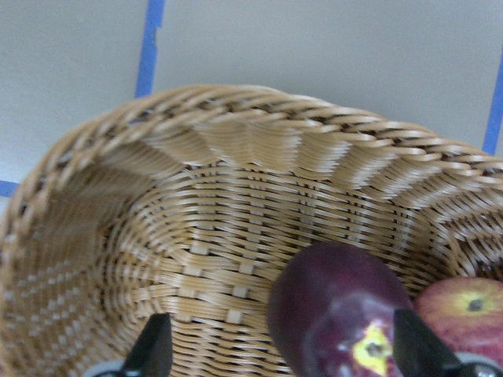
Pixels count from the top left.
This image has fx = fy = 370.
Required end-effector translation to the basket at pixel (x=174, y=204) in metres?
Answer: Left 0.060 metres, then up 0.041 metres, then forward 0.068 metres
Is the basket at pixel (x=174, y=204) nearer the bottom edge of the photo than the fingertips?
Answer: No
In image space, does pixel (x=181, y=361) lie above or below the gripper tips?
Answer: Below
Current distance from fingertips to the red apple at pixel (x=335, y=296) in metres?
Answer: 0.030 metres
